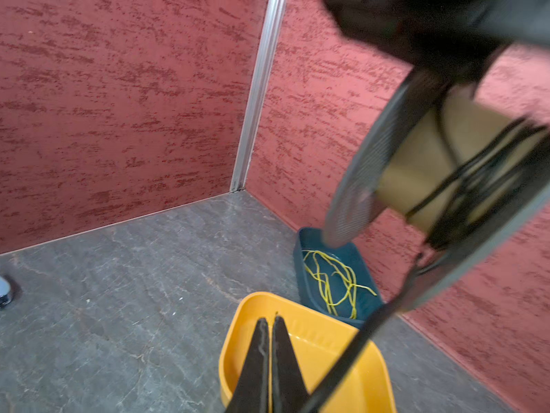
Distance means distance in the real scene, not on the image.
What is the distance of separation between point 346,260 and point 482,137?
19.93 inches

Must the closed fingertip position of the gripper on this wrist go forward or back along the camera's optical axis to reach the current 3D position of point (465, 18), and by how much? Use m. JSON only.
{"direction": "back", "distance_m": 0.019}

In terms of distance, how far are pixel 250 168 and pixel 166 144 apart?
298 mm

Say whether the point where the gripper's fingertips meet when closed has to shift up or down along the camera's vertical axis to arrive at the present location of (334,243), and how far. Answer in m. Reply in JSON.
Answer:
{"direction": "up", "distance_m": 0.021}

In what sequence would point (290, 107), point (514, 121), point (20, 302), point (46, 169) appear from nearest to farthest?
point (514, 121) → point (20, 302) → point (46, 169) → point (290, 107)

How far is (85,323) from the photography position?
1.138 ft

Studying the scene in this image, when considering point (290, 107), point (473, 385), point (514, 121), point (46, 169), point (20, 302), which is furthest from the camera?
point (290, 107)

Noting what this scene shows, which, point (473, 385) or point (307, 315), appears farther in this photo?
point (473, 385)

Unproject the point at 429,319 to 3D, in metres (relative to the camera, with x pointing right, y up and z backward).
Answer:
(0.345, -0.236, -0.542)

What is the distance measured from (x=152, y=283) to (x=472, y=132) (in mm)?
486

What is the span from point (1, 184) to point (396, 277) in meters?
0.806

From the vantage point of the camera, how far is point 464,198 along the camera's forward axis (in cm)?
14.0

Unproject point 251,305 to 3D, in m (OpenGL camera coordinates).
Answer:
(-0.042, -0.160, -0.404)

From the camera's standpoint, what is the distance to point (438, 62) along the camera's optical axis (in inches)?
3.74

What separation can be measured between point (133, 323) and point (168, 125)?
0.406 meters

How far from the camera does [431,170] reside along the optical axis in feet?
0.489

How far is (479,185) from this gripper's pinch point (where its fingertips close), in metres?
0.139

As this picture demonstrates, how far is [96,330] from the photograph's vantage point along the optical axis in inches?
13.57

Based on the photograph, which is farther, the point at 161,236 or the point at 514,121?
the point at 161,236

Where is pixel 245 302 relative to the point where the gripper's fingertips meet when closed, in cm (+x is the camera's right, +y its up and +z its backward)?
(-4.4, -10.0, -29.1)

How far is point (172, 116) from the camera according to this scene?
54.6 cm

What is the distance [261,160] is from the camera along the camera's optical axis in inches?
30.02

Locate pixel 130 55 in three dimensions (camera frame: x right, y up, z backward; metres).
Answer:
(-0.277, 0.269, -0.424)

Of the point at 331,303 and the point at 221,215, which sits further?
the point at 221,215

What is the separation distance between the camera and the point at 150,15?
1.365 feet

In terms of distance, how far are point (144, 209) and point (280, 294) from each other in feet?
1.383

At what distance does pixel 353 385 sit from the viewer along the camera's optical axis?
396 millimetres
